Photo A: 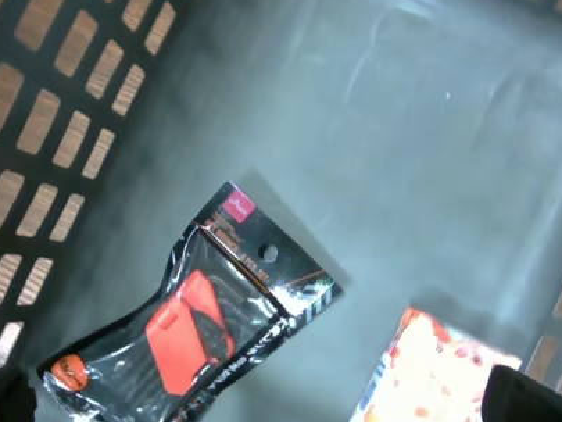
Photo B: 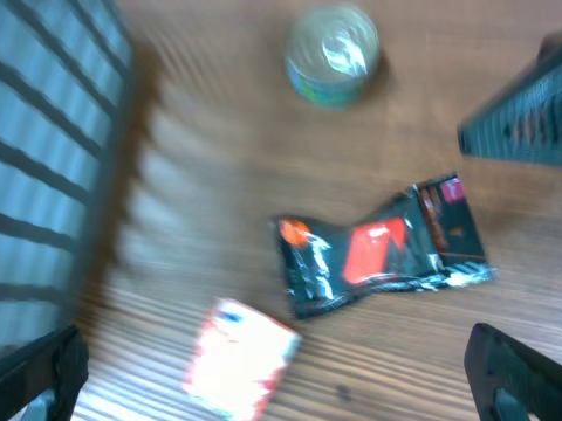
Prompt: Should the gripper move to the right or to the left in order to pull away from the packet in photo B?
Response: left

